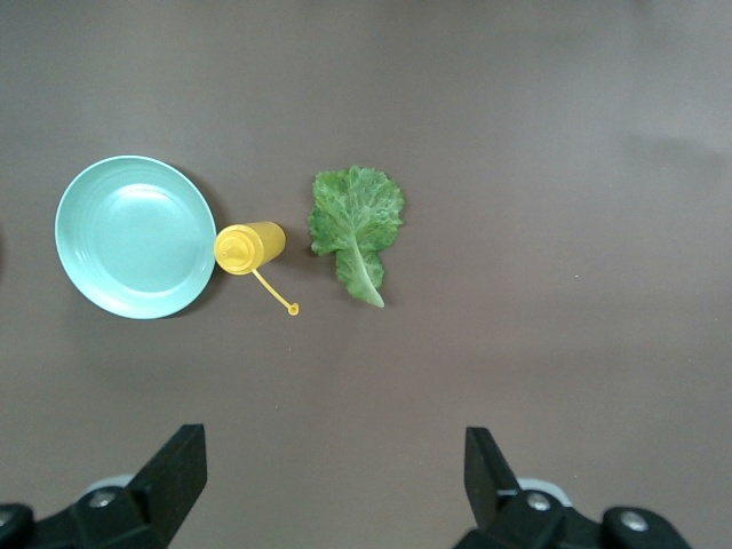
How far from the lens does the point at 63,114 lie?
1.757ft

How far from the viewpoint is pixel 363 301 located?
22.37 inches

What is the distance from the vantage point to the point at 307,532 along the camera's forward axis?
0.62 m

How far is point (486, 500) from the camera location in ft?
0.39

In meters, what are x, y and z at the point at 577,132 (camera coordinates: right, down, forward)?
(0.250, -0.174, 0.529)

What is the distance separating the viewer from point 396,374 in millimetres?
583

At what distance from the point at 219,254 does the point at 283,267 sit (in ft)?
0.52

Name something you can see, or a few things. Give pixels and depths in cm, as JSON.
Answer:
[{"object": "lettuce leaf", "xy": [357, 225], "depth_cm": 53.0}]

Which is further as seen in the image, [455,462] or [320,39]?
[455,462]

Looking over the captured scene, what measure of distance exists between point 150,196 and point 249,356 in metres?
0.24

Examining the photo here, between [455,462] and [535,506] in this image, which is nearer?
[535,506]

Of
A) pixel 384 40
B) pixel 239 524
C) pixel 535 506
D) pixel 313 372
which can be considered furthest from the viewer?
pixel 239 524

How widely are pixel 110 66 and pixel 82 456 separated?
517 mm

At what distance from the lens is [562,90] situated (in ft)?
1.71

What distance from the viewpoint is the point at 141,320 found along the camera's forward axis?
0.58 m

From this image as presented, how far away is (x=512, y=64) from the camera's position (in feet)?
1.70

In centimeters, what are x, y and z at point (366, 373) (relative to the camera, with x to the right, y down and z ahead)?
(-0.3, 12.8, 58.3)

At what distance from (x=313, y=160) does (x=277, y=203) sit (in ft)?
0.23
